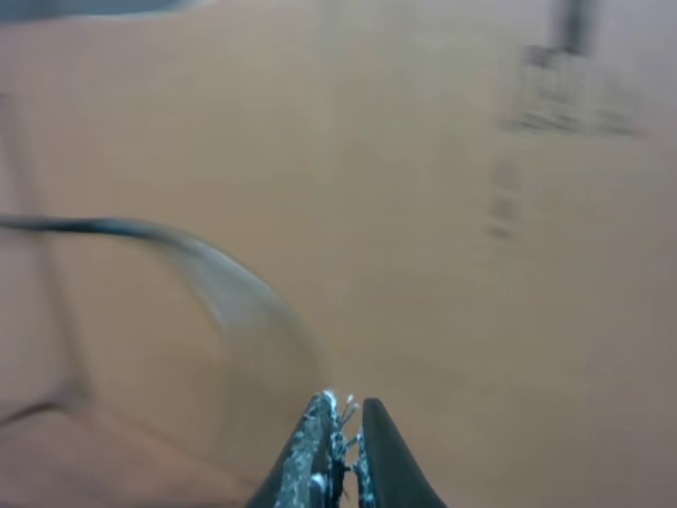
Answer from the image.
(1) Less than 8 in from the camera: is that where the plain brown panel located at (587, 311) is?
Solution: No.
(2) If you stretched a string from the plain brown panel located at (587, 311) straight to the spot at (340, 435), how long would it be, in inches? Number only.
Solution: 15.8
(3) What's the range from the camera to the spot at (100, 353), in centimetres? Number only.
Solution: 96.1
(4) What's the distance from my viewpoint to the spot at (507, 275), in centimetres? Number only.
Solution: 43.7
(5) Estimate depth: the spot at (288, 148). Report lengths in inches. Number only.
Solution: 20.7
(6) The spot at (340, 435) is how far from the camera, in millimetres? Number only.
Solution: 76
